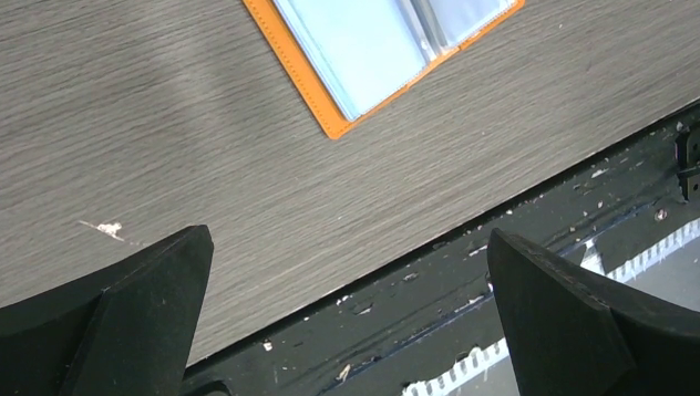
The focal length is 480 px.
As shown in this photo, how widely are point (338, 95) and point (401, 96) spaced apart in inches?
1.80

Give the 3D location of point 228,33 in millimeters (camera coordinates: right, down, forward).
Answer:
(-63, -86, 246)

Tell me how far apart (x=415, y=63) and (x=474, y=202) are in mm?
115

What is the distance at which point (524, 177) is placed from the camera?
0.353 m

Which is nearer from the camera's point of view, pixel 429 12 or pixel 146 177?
pixel 146 177

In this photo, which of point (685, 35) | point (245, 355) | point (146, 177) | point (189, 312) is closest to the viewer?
point (189, 312)

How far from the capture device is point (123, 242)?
0.845ft

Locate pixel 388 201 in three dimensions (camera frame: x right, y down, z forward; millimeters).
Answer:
(25, 2, 313)

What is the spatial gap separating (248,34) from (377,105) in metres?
0.083

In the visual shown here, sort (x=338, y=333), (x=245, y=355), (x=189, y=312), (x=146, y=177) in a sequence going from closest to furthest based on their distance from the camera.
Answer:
(x=189, y=312) → (x=146, y=177) → (x=245, y=355) → (x=338, y=333)

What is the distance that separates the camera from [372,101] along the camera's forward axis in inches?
10.94

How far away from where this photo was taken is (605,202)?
1.289 feet

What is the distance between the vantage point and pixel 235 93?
25.6 cm

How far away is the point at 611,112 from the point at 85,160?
1.195 ft

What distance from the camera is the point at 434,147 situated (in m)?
0.314

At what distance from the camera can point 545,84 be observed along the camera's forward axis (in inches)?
13.17

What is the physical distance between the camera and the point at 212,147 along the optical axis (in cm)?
26.0

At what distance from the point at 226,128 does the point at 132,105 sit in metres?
0.048

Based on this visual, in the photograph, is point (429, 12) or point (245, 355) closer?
point (429, 12)

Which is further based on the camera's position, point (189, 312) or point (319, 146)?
point (319, 146)

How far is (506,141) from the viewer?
1.102 ft

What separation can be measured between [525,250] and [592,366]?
0.127ft

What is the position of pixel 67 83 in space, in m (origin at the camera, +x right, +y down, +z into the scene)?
(-0.134, -0.055, 0.225)
